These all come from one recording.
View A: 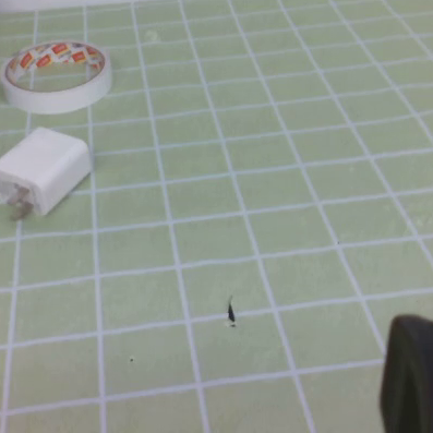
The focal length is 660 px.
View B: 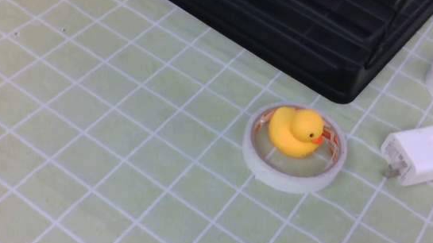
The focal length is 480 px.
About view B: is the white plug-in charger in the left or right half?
Right
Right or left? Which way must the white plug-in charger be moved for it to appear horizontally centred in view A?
Right
